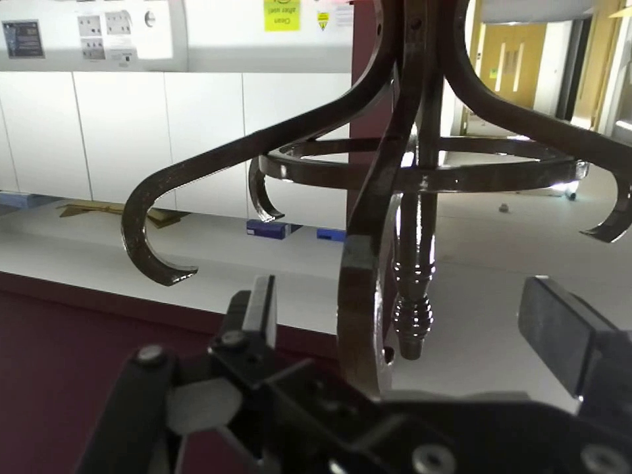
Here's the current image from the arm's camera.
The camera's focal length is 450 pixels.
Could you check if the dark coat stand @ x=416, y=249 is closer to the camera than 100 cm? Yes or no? yes
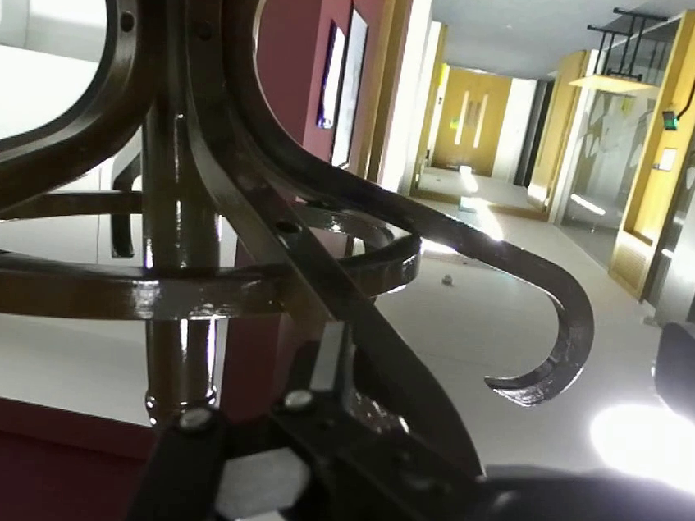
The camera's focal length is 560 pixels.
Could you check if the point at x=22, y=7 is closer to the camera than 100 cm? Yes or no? no
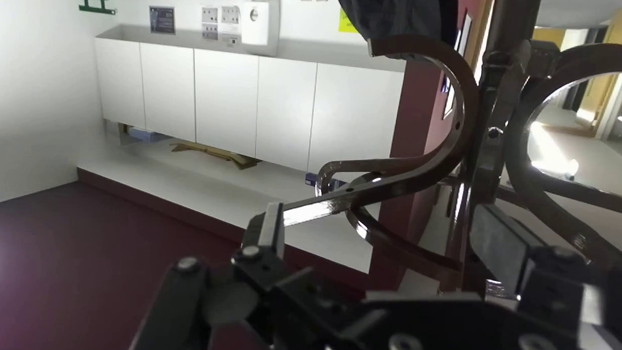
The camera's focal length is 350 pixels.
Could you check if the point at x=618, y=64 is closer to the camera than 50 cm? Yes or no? yes
